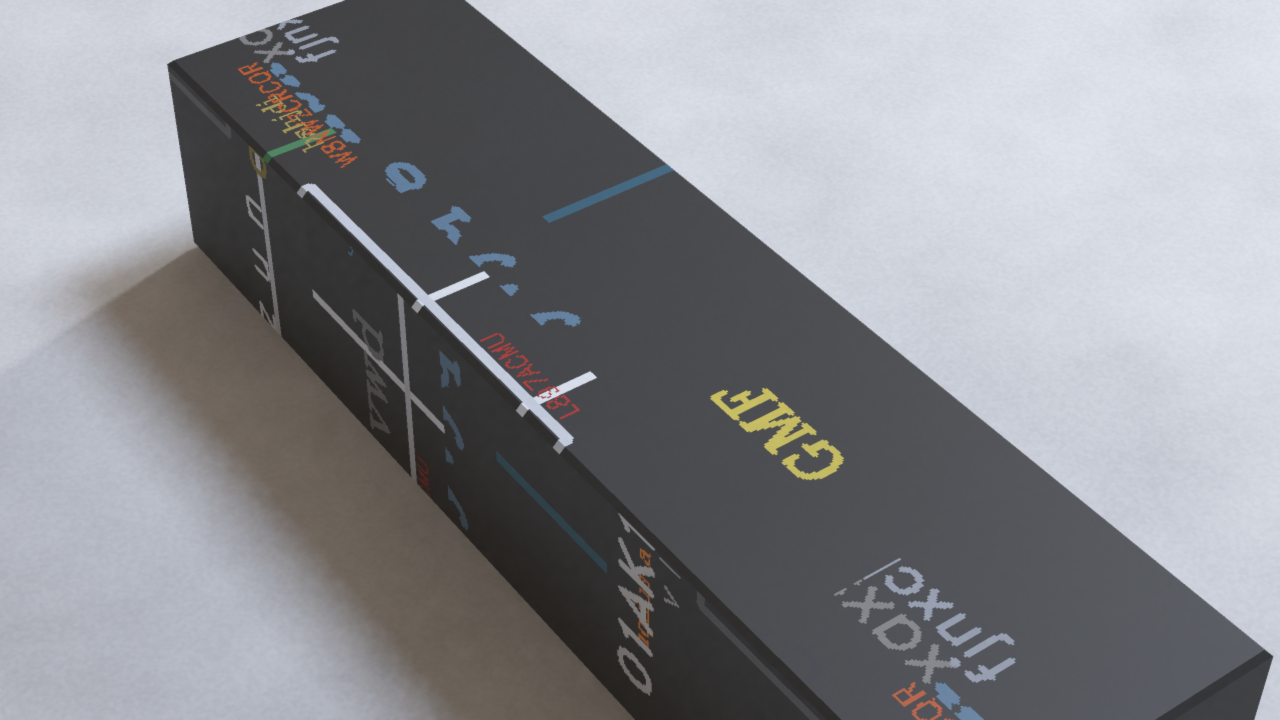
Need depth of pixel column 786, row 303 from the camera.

around 28.2 cm

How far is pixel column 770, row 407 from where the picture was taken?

around 26.7 cm

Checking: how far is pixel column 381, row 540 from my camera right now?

around 29.7 cm

